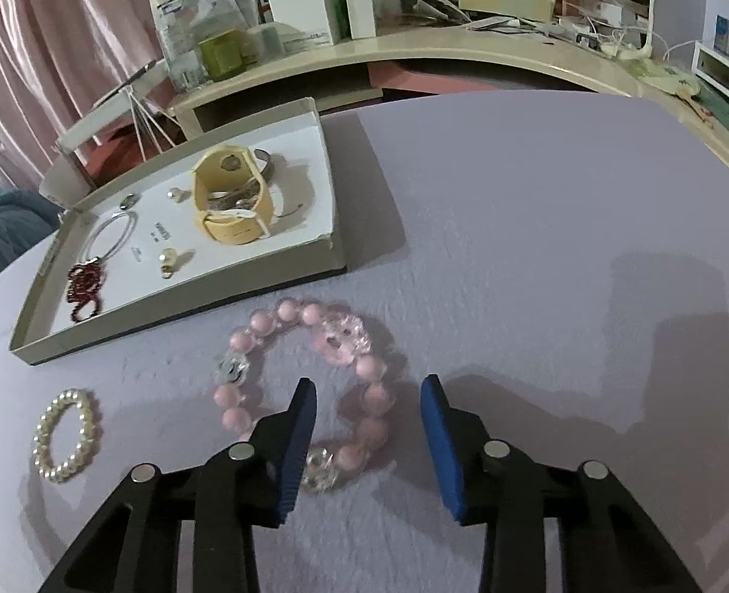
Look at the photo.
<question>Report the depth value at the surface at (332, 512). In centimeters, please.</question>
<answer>11 cm</answer>
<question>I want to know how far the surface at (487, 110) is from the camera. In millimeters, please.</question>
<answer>256 mm</answer>
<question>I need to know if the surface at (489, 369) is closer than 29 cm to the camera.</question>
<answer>Yes</answer>
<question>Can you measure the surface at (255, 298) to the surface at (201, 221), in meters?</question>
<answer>0.06 m</answer>
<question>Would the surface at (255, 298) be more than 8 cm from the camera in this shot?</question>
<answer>Yes</answer>
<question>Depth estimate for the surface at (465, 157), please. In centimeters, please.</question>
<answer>22 cm</answer>
